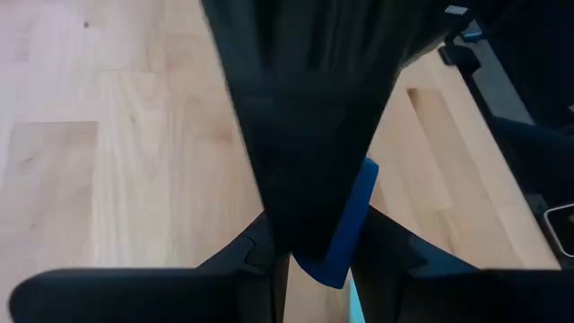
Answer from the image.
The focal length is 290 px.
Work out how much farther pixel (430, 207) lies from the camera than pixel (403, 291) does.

0.189 meters more distance.

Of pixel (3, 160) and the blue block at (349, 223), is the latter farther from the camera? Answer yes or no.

No.

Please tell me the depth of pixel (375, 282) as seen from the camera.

The camera is 0.075 meters from pixel (375, 282).

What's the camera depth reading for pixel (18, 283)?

Looks like 0.154 meters.

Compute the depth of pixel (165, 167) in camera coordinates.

Approximately 0.202 meters.

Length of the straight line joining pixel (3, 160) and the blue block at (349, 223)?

Around 0.216 meters, point to point.

